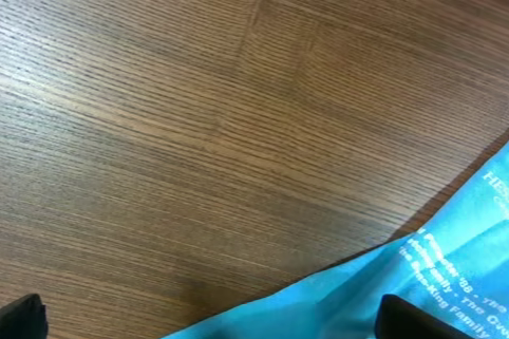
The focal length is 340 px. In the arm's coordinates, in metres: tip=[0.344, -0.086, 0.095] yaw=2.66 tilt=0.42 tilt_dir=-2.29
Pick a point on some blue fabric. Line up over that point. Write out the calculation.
Blue fabric: pixel (465, 267)
Going straight down, the gripper lands at: (193, 238)
Offset right in the image: about 0.175 m
Offset up in the image: about -0.021 m
Image right, in the arm's axes = (cos(yaw), sin(yaw)) = (cos(2.66), sin(2.66)) = (-0.886, 0.463)
Image up, in the arm's axes = (-sin(yaw), cos(yaw)) = (-0.463, -0.886)
Move = offset right * image right + offset up * image up = 0.175 * (-0.886, 0.463) + (-0.021) * (-0.463, -0.886) = (-0.145, 0.100) m
Target = tip + move = (0.344, -0.086) + (-0.145, 0.100) = (0.199, 0.014) m
Length of the move = sqrt((-0.145)^2 + 0.100^2) = 0.176 m
Already lined up (within 0.02 m)? 0.176 >= 0.02, so no
